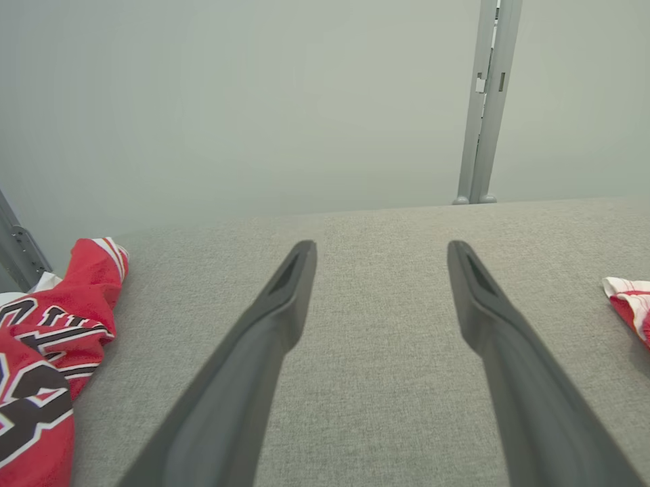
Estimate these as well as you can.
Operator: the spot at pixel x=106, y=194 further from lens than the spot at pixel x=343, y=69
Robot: yes
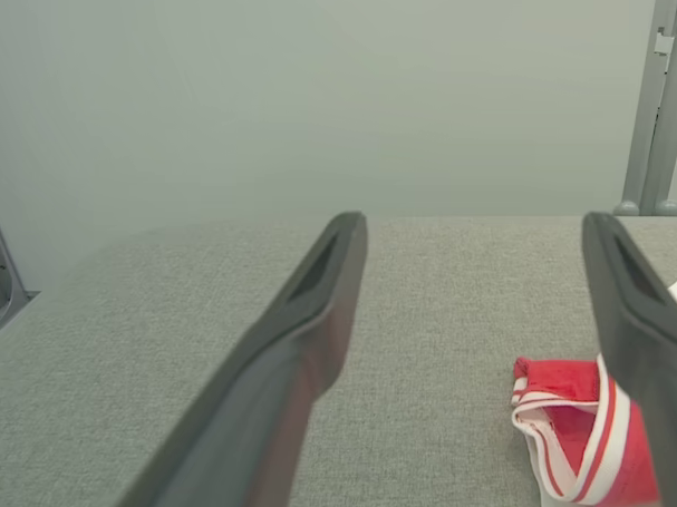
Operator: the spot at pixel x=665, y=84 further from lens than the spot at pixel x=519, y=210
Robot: no
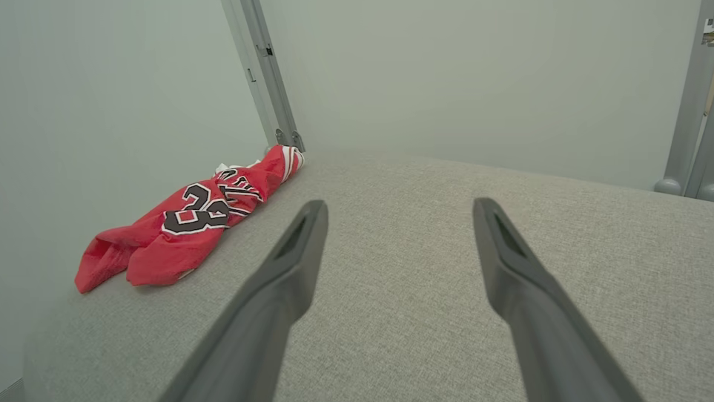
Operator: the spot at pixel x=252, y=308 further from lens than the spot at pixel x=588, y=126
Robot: no
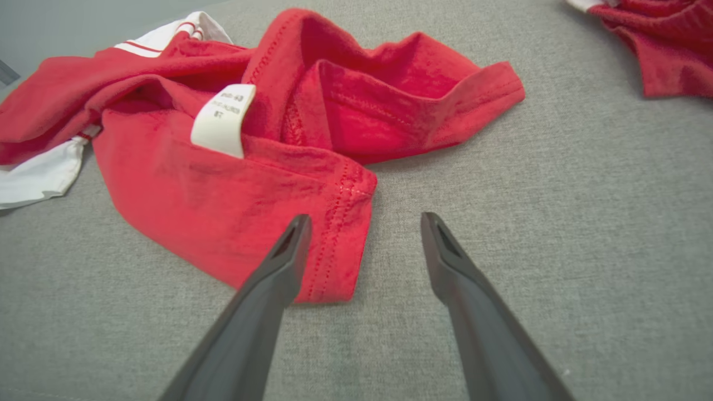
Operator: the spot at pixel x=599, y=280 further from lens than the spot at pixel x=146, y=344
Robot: no
